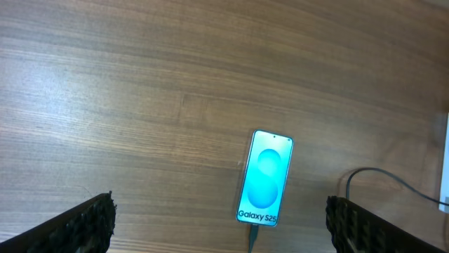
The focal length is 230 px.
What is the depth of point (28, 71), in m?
0.305
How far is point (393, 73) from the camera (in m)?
0.444
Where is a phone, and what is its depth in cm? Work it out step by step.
Position in the image: (271, 145)
Edge pixels: (256, 224), (274, 133)
Apparent size = √((274 − 256)² + (224 − 133)²) = 93 px
Actual size ≈ 14.6 cm
Distance = focal length × actual size ÷ apparent size = 230 × 14.6 ÷ 93 = 36.1 cm
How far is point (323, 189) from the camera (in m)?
0.396
